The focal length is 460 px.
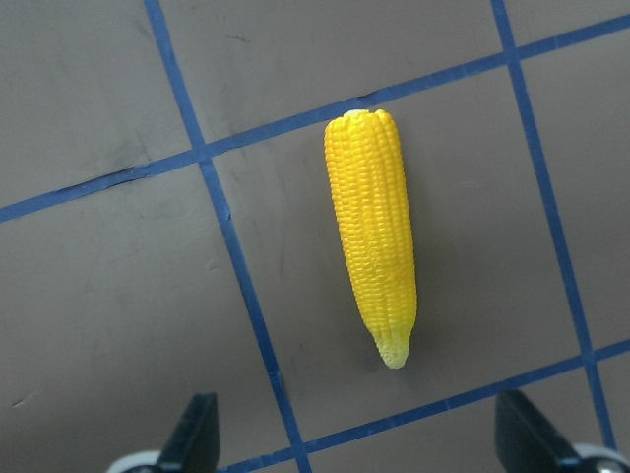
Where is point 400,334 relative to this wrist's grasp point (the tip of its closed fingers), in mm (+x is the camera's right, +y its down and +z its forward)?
(44, 10, 156)

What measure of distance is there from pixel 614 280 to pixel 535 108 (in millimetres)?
147

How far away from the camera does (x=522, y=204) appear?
0.345 metres

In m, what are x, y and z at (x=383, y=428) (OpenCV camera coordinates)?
(0.050, 0.151, 0.357)

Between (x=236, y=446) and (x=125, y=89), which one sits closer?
(x=125, y=89)

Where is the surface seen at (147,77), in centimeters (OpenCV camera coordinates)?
(-12.4, -11.4, 32.9)

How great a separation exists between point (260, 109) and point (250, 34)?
5.3 cm

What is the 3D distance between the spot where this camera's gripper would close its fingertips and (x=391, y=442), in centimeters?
22.8

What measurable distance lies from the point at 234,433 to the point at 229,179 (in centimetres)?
19.5

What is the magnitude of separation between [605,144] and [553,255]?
0.302 ft

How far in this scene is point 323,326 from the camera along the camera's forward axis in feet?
1.144

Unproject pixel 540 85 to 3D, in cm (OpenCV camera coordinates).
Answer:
(16.4, -11.2, 33.7)

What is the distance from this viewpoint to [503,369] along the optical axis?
35.5cm

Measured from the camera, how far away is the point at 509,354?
354 millimetres

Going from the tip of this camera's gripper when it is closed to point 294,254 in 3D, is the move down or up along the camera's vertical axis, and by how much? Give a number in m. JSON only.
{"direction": "up", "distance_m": 0.044}

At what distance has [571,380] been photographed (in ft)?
1.173

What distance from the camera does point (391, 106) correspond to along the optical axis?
0.336 metres

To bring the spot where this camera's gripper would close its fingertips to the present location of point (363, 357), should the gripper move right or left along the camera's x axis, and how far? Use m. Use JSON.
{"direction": "right", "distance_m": 0.022}

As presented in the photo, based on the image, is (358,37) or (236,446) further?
(236,446)

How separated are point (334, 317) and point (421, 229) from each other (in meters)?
0.095

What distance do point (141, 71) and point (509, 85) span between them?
10.61 inches

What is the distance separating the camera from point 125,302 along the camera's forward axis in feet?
1.122

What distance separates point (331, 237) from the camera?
0.343 m

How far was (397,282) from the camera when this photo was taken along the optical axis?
12.03 inches
